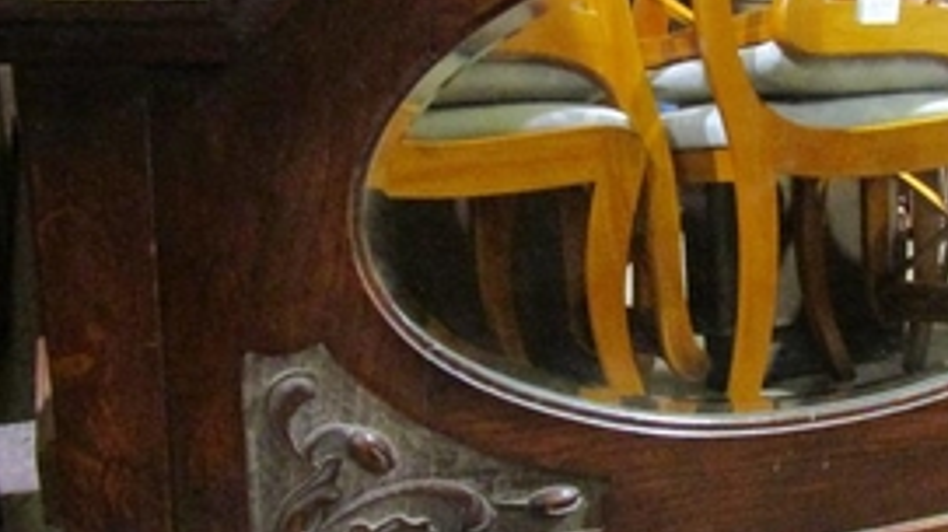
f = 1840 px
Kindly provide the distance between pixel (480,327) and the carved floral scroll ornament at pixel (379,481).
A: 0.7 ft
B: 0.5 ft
B
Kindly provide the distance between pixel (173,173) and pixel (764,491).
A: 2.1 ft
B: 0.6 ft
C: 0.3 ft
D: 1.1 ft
A
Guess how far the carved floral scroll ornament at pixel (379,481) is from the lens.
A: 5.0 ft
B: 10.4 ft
A
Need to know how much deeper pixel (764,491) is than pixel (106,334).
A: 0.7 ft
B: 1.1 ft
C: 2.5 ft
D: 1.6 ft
B
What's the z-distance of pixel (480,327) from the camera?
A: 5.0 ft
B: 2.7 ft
A
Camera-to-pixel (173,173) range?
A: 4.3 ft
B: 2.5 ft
A
